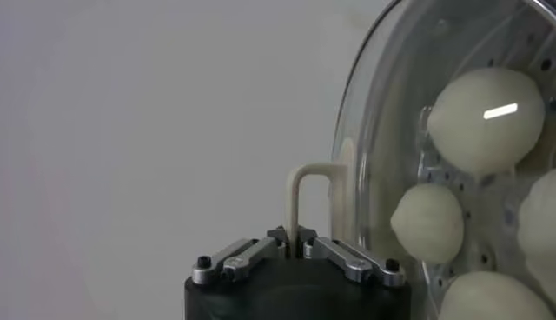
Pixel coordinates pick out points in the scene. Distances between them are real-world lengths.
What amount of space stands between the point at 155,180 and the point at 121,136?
0.100m

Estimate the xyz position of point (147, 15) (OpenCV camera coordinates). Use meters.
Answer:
(-0.252, -0.277, 0.540)

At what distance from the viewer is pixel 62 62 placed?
1.699 ft

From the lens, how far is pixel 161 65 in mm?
528

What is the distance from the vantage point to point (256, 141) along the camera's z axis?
51.9 cm

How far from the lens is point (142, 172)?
0.510m

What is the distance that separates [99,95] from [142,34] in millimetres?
138

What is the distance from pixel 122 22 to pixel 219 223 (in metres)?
0.418

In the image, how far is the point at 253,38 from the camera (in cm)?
54.4

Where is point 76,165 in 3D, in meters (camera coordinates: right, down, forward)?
(-0.361, 0.008, 0.502)

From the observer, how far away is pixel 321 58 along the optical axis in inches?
21.47

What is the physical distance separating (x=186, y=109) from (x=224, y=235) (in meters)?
0.237

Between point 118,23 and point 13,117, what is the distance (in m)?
0.251

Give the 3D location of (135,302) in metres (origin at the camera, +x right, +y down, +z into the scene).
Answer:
(-0.248, 0.242, 0.486)

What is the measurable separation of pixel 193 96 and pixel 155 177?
163mm

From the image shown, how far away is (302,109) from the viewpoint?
529 mm

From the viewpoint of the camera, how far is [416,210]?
0.774 ft

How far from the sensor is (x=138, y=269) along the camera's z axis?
493mm

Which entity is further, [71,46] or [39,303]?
[71,46]
